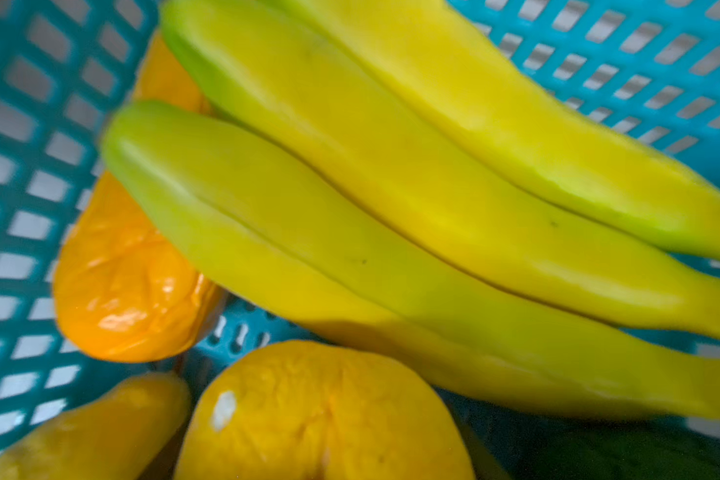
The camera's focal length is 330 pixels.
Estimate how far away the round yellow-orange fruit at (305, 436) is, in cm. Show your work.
Physical size ~ 5.6 cm
Endpoints: (185, 436), (460, 436)
Size in the image = 460 - 185 = 275 px
Depth = focal length * physical size / size in the image = 330 * 5.6 / 275 = 6.7 cm
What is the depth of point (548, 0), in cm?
9.6
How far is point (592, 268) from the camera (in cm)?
9.2
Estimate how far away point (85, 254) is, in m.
0.087
